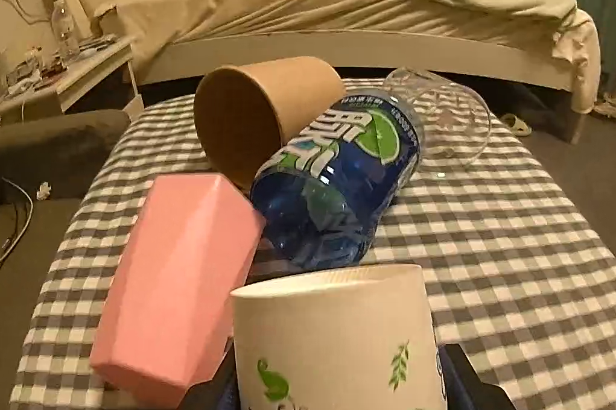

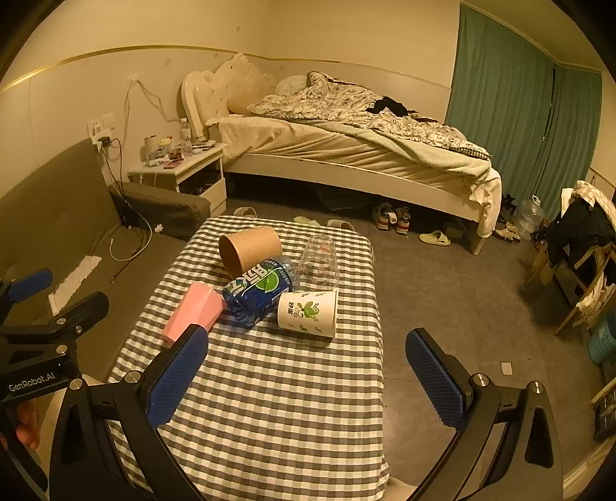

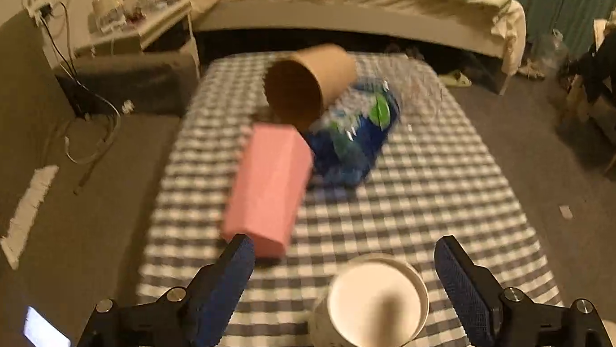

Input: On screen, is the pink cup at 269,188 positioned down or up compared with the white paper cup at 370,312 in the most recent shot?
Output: up
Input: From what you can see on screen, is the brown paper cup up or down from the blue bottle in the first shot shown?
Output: up
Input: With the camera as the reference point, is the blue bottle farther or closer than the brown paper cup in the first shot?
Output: closer
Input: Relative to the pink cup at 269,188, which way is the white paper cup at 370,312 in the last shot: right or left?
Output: right
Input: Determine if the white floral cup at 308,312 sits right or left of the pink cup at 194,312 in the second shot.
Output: right
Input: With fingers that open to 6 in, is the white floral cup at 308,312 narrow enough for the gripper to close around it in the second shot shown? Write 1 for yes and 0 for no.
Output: 1
